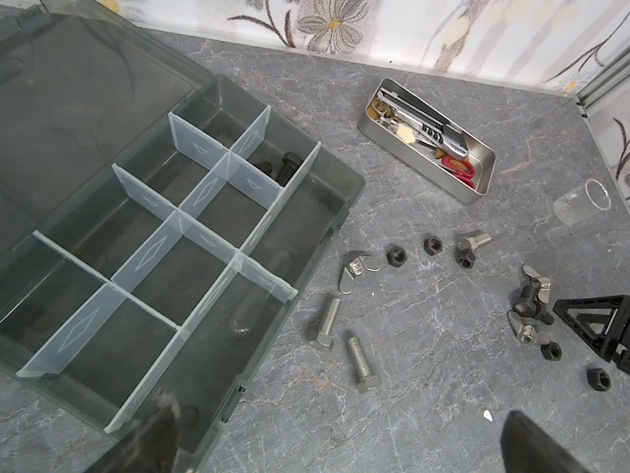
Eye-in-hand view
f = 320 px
How far do the arm's fingertips sit from the dark grey organizer box at column 345, row 192 (centimeters)? Digits only.
Answer: 31.2
